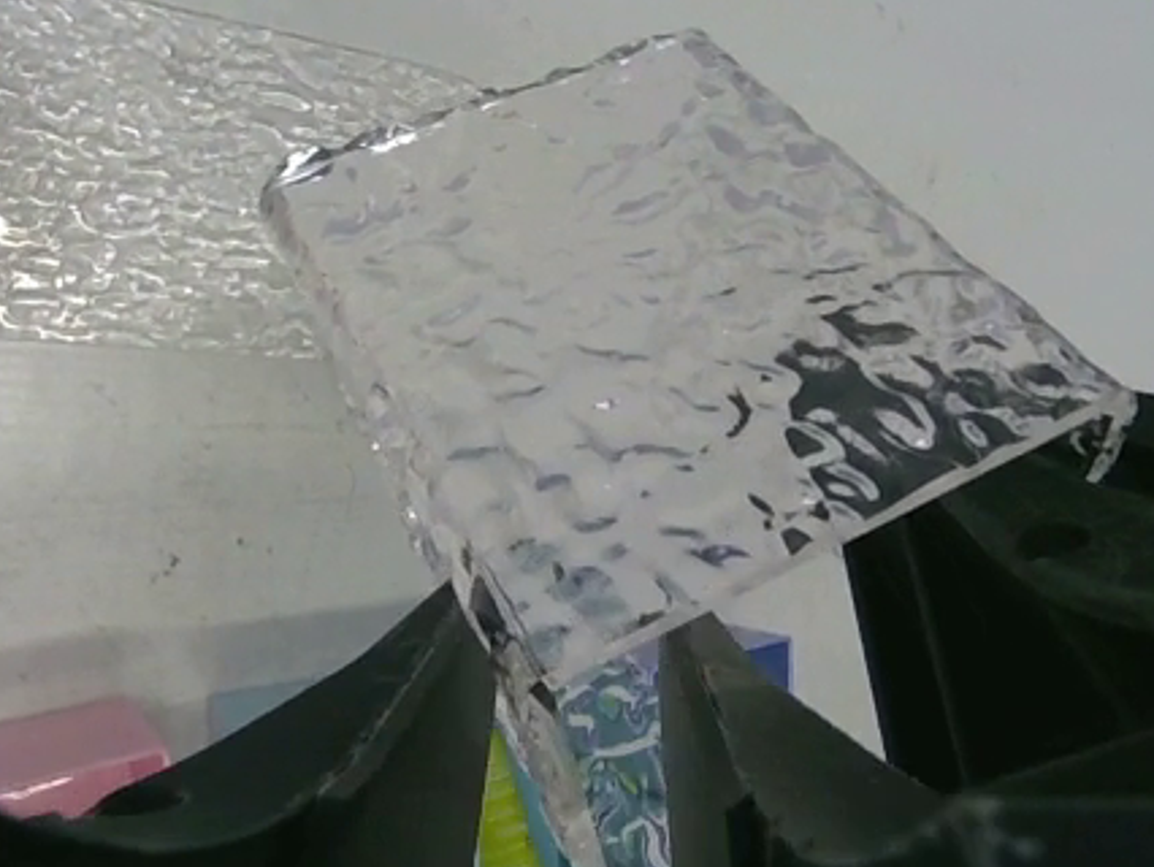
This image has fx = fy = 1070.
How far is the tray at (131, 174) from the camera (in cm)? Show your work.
True size ≈ 11.9 cm
Edge pixels: (69, 338), (148, 1)
Size in pixels = √((148 − 69)² + (338 − 1)²) = 346 px
Depth = focal length × true size ÷ size in pixels = 1070 × 11.9 ÷ 346 = 36.8 cm
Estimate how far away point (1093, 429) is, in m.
0.130
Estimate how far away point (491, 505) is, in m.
0.120
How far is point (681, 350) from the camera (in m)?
0.133
